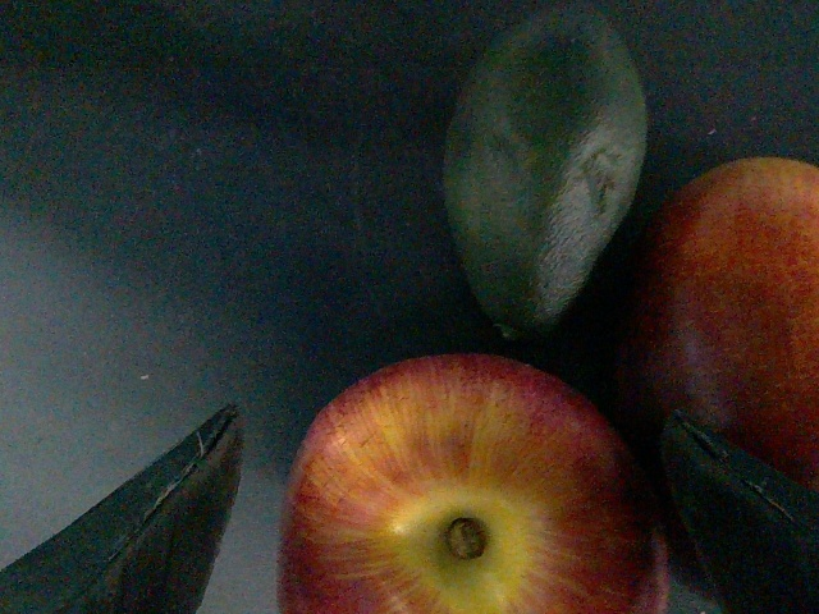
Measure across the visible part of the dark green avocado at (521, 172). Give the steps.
Physical size: about 5.1 cm
Edge pixels: (444, 167), (637, 180)
Apparent size = sqrt((637 - 444)^2 + (180 - 167)^2) = 193 px
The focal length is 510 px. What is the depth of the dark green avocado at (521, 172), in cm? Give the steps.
Depth = focal length * physical size / apparent size = 510 * 5.1 / 193 = 13.5 cm
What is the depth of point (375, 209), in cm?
16.8
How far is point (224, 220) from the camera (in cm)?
16.7
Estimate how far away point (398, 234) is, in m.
0.166
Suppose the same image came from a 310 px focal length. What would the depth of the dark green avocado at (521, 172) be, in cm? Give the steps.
Depth = focal length * physical size / apparent size = 310 * 5.1 / 193 = 8.2 cm
